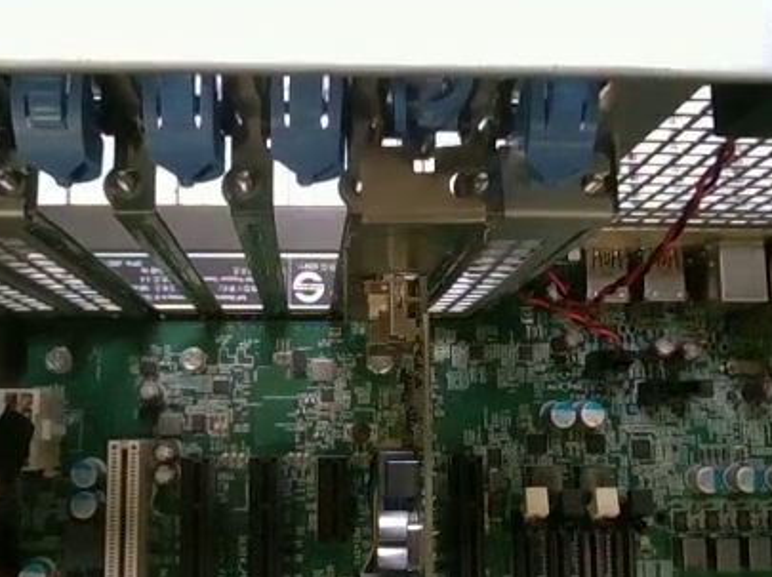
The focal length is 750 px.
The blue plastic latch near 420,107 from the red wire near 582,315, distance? Roughly 129 millimetres
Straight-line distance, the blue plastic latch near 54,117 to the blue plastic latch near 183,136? Roughly 19 millimetres
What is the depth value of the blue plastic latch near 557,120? Roughly 116 millimetres
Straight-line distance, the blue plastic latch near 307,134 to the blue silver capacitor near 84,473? Roughly 141 millimetres
